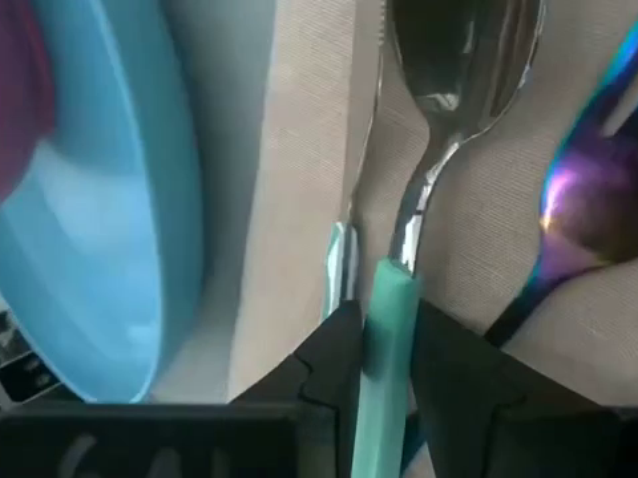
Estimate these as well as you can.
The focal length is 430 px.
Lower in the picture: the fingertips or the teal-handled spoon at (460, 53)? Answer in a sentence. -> In the picture, the fingertips appear lower than the teal-handled spoon at (460, 53).
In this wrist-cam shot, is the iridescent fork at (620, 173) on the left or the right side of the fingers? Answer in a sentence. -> To grasp the iridescent fork at (620, 173), the jaws have to slide right.
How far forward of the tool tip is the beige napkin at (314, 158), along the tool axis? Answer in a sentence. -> The forward offset of the beige napkin at (314, 158) from the gripper's fingertips along the tool axis is 9 mm.
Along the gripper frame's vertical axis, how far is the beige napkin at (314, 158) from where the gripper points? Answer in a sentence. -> The up/down move of the end effector in its own frame that lines it up with the beige napkin at (314, 158) is 38 mm up.
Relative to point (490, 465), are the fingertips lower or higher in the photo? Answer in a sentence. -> In the photo, the fingertips appear higher than point (490, 465).
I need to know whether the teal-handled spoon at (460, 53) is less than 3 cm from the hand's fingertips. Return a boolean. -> false
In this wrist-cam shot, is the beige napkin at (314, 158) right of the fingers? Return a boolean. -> false
